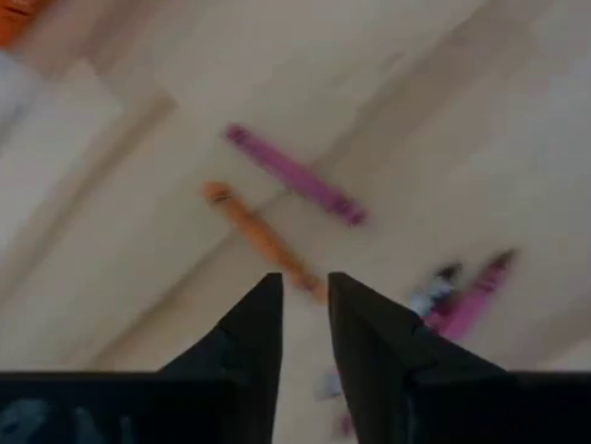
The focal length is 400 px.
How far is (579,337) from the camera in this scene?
178mm

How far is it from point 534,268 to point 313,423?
0.430 ft

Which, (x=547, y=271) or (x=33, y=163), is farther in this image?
(x=33, y=163)

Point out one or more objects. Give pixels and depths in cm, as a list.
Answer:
- orange crayon [255, 237]: 19.9 cm
- magenta crayon [298, 176]: 19.2 cm

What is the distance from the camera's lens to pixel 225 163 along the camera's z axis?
0.20 metres

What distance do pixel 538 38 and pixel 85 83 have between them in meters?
0.23

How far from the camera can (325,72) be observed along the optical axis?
0.19 metres

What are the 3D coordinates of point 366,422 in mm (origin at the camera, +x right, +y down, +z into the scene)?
(14, 39, 78)

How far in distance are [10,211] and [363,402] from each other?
252 millimetres

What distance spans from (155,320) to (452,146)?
0.18 metres

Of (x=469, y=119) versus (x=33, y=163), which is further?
(x=33, y=163)

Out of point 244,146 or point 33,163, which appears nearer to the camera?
point 244,146

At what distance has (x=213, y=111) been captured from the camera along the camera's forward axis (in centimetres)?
20.4

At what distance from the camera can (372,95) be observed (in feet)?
0.61

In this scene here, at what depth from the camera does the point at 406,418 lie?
2.42 inches

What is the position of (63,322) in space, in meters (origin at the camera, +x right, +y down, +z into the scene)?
(-0.143, 0.062, 0.236)

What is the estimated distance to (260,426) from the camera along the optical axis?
0.06 meters

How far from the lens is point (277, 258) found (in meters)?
0.20
